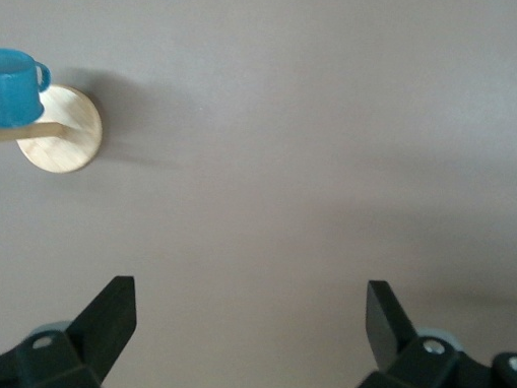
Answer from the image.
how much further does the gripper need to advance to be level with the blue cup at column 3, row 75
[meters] Approximately 0.271 meters.
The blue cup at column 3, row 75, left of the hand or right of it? Left.
